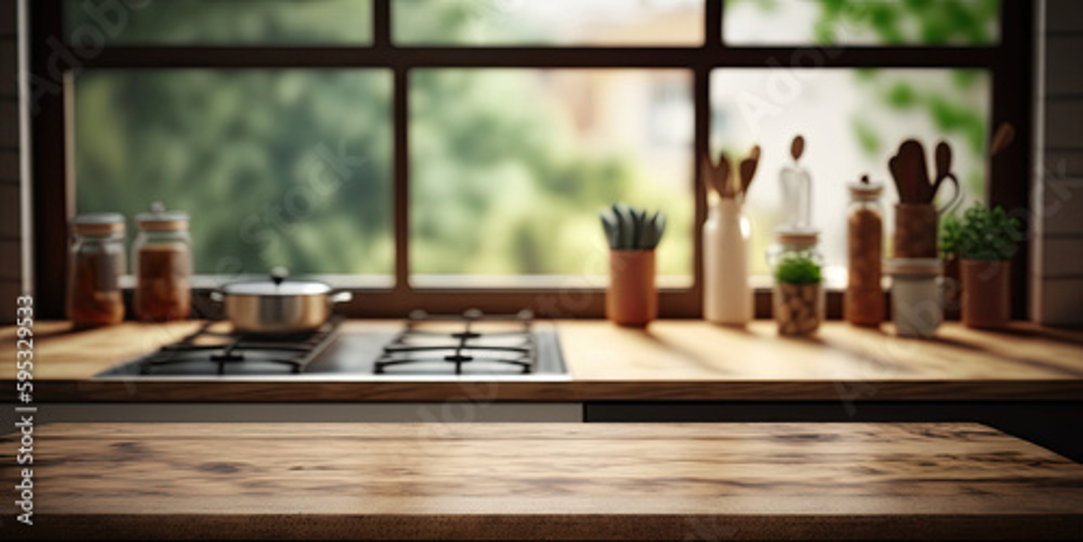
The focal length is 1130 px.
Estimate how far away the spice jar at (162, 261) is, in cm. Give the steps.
Edge pixels: (157, 201), (157, 321)
Actual size ≈ 25.7 cm
Size in pixels = 321 - 201 = 120 px
Depth = focal length * actual size / size in pixels = 1130 * 25.7 / 120 = 242.0 cm
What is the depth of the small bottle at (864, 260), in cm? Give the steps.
Edge pixels: (865, 174), (864, 327)
Actual size ≈ 33.1 cm
Size in pixels = sqrt((865 - 864)^2 + (327 - 174)^2) = 153 px
Depth = focal length * actual size / size in pixels = 1130 * 33.1 / 153 = 244.5 cm
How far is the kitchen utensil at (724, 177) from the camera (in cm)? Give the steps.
Edge pixels: (721, 152), (729, 197)
Actual size ≈ 9.9 cm
Size in pixels = sqrt((729 - 721)^2 + (197 - 152)^2) = 46 px
Depth = focal length * actual size / size in pixels = 1130 * 9.9 / 46 = 243.2 cm
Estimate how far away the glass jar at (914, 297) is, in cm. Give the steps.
Edge pixels: (914, 258), (914, 337)
Actual size ≈ 16.2 cm
Size in pixels = 337 - 258 = 79 px
Depth = focal length * actual size / size in pixels = 1130 * 16.2 / 79 = 231.7 cm
